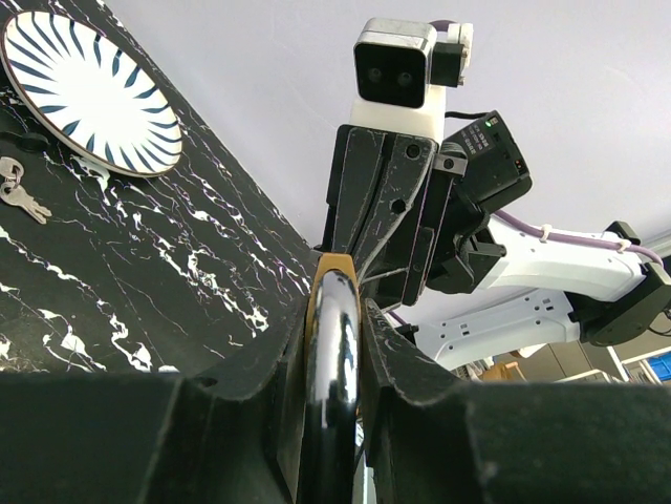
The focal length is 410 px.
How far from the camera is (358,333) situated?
0.107 meters

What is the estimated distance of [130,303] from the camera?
1.261 feet

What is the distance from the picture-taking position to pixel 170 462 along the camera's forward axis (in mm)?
34

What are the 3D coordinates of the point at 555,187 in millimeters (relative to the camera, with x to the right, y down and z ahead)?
(390, -122, 725)

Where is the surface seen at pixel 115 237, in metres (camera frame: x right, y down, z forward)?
(-0.219, -0.018, 0.402)

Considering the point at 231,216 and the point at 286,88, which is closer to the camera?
the point at 231,216

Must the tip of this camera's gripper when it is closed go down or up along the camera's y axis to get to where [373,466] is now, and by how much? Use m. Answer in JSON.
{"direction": "down", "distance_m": 0.020}

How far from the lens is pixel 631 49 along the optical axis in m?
0.598

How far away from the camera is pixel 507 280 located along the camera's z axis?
39.2 centimetres

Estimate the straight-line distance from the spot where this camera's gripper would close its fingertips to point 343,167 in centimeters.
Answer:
11.2

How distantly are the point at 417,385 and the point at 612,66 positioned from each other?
2.426 ft

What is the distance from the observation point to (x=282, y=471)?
2.92 inches

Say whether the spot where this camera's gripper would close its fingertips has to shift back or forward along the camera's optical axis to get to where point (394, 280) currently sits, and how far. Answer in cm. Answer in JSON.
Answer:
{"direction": "forward", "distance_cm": 10.4}

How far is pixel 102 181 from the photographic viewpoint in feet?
1.378

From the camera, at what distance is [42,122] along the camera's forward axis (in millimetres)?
375

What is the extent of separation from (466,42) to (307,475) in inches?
9.08

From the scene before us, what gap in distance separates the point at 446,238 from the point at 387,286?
115mm

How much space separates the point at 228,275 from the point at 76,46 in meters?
0.314

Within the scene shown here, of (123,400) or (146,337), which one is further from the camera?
(146,337)

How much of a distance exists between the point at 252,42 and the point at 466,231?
494mm

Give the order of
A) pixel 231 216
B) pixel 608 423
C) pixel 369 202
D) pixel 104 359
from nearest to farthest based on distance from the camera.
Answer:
pixel 608 423 < pixel 369 202 < pixel 104 359 < pixel 231 216

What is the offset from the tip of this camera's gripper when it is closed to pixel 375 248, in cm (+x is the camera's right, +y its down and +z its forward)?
(2.2, -2.3, 6.6)

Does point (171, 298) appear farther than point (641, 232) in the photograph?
No

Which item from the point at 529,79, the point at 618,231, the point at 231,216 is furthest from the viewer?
the point at 529,79

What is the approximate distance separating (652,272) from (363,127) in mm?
371

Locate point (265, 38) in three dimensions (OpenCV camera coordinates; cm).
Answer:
(-11.1, -33.9, 63.4)

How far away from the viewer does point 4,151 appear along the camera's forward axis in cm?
34.2
